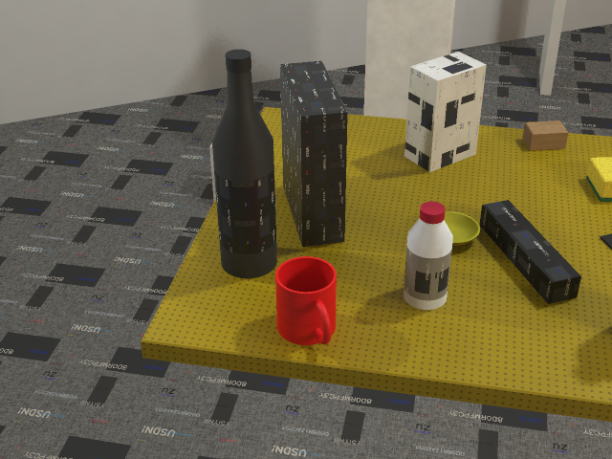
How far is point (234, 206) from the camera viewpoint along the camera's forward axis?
3.661 feet

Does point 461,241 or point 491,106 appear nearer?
point 461,241

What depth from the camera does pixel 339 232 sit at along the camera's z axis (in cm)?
123.5

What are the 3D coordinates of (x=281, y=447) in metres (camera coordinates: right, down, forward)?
(-0.059, 0.523, 2.142)

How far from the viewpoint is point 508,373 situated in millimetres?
1028

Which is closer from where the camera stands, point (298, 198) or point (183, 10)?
point (298, 198)

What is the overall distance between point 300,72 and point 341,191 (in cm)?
17.9

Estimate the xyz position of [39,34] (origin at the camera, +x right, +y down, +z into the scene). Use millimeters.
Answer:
(-1014, -741, 3391)

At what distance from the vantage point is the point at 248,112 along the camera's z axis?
3.496ft

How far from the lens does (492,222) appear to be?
1.235m

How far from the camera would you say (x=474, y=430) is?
2.181 m

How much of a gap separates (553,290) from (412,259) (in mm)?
186

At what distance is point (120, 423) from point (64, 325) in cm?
43.3

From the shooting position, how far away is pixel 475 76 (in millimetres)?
1355

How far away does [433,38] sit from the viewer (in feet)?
8.257

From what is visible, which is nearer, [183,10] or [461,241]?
[461,241]

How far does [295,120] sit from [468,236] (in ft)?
0.971

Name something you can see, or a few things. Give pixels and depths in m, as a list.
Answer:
- box [444, 110]: 1.350 m
- block [545, 135]: 1.441 m
